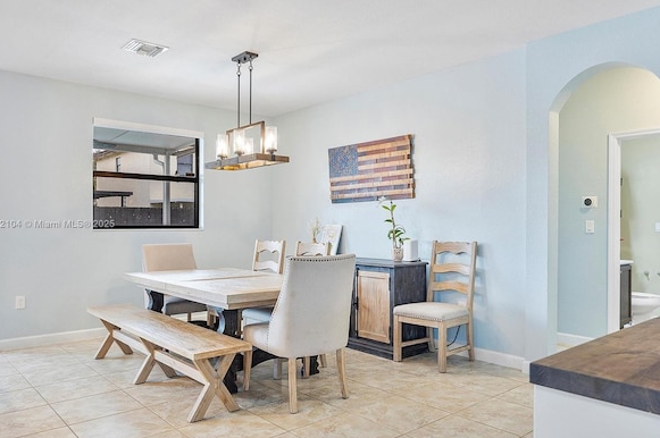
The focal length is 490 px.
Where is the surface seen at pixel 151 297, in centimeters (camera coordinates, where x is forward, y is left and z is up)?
(418, 151, -67)

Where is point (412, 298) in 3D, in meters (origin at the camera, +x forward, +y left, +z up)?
(4.20, -0.71, -0.68)

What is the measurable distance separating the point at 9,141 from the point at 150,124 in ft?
4.29

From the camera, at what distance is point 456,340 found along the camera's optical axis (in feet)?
13.8

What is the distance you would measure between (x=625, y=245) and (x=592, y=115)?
184 centimetres

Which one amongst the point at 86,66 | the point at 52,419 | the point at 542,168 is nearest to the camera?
the point at 52,419

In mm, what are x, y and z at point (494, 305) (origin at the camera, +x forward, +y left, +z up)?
(3945, -1322, -697)

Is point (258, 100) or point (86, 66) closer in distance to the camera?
point (86, 66)

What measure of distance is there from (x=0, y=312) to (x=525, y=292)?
4.45m

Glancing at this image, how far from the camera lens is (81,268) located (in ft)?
15.8

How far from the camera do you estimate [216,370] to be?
283cm

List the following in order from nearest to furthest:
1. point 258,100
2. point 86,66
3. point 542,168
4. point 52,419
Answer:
point 52,419 < point 542,168 < point 86,66 < point 258,100

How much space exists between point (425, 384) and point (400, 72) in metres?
2.65

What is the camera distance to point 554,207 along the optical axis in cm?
360

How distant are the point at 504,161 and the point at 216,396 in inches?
107

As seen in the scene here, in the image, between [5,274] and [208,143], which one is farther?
[208,143]

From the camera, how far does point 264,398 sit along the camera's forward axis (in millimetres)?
3095

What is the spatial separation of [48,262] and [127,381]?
1856 millimetres

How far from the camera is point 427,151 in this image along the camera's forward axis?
446 centimetres

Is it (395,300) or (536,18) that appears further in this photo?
(395,300)

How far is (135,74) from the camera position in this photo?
4483mm

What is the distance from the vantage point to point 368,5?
304cm

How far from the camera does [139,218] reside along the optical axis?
5.33 meters
